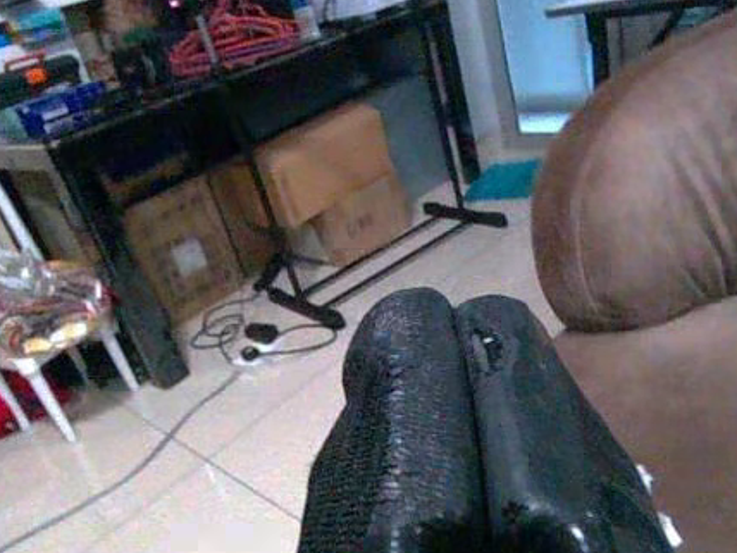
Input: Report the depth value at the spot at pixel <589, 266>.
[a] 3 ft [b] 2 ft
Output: [a]
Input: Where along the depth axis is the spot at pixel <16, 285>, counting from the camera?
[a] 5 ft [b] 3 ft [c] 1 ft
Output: [a]
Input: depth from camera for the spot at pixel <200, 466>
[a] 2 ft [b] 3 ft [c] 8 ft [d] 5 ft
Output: [d]
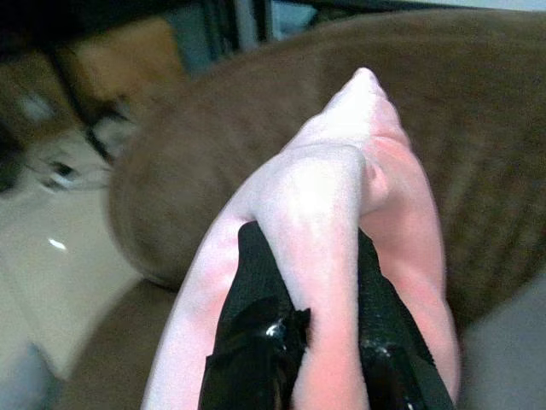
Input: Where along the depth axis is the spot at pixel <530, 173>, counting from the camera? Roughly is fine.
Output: 1 ft
